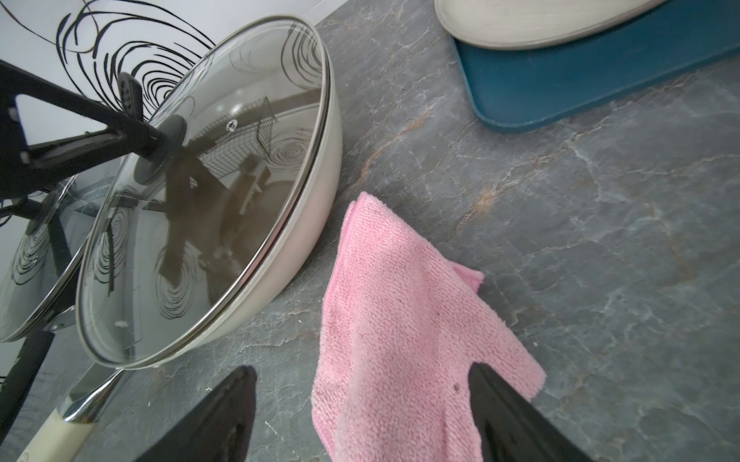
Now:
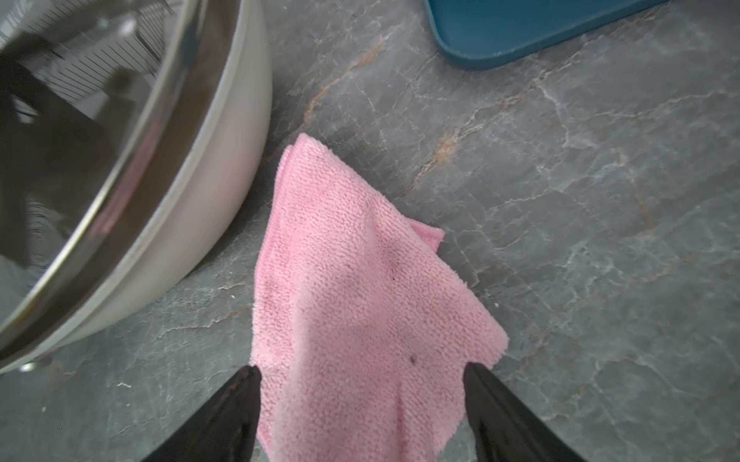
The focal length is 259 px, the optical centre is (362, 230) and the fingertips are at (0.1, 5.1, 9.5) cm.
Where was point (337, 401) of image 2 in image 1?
[390, 415]
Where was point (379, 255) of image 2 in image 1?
[425, 293]
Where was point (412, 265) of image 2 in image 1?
[455, 303]
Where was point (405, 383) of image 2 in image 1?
[449, 409]
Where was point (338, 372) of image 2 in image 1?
[392, 390]
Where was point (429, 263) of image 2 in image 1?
[470, 302]
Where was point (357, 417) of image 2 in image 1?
[407, 432]
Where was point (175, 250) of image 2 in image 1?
[269, 282]
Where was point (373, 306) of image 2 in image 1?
[420, 336]
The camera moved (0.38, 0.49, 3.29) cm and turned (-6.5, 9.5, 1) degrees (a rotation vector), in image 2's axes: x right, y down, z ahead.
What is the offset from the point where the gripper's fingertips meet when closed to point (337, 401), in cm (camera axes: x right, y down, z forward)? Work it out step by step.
Match in image 1: (390, 415)
Lens distortion: small, but non-square pixels can throw off triangulation
Depth ≈ 11.6 cm
Right of the camera ≈ -1.1 cm
Down from the camera ≈ 7.2 cm
From the fingertips = (right, down, depth) - fingertips = (-1.1, 7.2, 11.6) - (0.1, 5.1, 9.5) = (-1.2, 2.1, 2.1) cm
Between the fingers? no
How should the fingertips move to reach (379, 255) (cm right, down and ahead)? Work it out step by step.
Match in image 1: (425, 293)
Lens distortion: small
Corrected for the turn = (425, 293) rotated by (6.5, -9.5, -1) degrees = (381, 261)
Parallax in y = 261 - 255 = 6 px, too small to triangulate
Depth ≈ 13.4 cm
Right of the camera = (x - centre x) * depth / focal length = (379 - 362) * 13.4 / 259 = 0.9 cm
Down from the camera = (y - centre y) * depth / focal length = (255 - 230) * 13.4 / 259 = 1.3 cm
From the fingertips = (right, down, depth) - fingertips = (0.9, 1.3, 13.4) - (0.1, 5.1, 9.5) = (0.8, -3.8, 3.9) cm
Between the fingers? no
